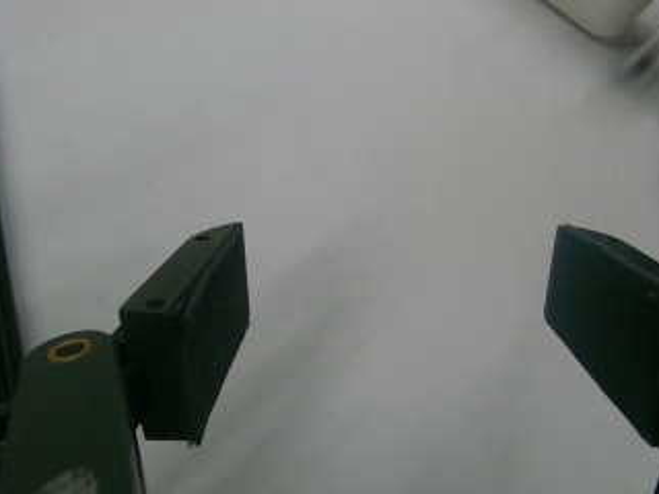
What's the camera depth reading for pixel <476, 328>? 17.8 cm
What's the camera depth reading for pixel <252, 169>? 19.0 cm
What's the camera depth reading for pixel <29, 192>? 16.3 cm
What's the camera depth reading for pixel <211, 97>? 20.4 cm
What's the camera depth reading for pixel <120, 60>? 20.2 cm
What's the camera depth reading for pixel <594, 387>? 17.6 cm
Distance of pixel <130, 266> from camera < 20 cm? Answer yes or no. Yes
